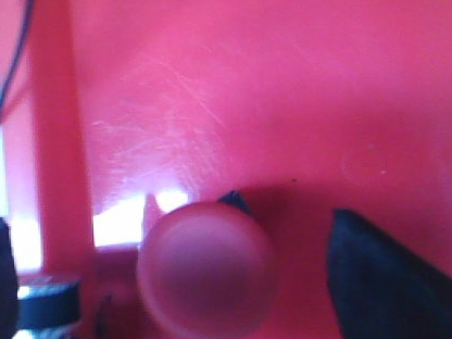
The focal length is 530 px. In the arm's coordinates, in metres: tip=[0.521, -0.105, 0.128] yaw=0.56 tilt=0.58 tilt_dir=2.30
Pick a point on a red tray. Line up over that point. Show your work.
Red tray: pixel (278, 60)
Where the gripper would land: (190, 254)
Gap right in the image ≈ 0.033 m
Gap up in the image ≈ 0.073 m
Image right, in the arm's axes = (cos(yaw), sin(yaw)) = (cos(0.56), sin(0.56)) = (0.847, 0.531)
Image up, in the arm's axes = (-sin(yaw), cos(yaw)) = (-0.531, 0.847)
Move = gap right × image right + gap up × image up = 0.033 × (0.847, 0.531) + 0.073 × (-0.531, 0.847) = (-0.011, 0.079) m
New position = tip + move = (0.521, -0.105) + (-0.011, 0.079) = (0.510, -0.026) m
Length of the move = √((-0.011)² + 0.079²) = 0.080 m
Lined up before the move (within 0.02 m)? 0.080 ≥ 0.02, so no
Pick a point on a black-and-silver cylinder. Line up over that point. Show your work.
Black-and-silver cylinder: pixel (45, 326)
Where the gripper would land: (190, 254)
Gap right in the image ≈ -0.042 m
Gap up in the image ≈ -0.020 m
Image right, in the arm's axes = (cos(yaw), sin(yaw)) = (cos(0.56), sin(0.56)) = (0.847, 0.531)
Image up, in the arm's axes = (-sin(yaw), cos(yaw)) = (-0.531, 0.847)
Move = gap right × image right + gap up × image up = -0.042 × (0.847, 0.531) + (-0.020) × (-0.531, 0.847) = (-0.025, -0.039) m
New position = tip + move = (0.521, -0.105) + (-0.025, -0.039) = (0.496, -0.144) m
Length of the move = √((-0.025)² + (-0.039)²) = 0.046 m
Lined up before the move (within 0.02 m)? 0.046 ≥ 0.02, so no
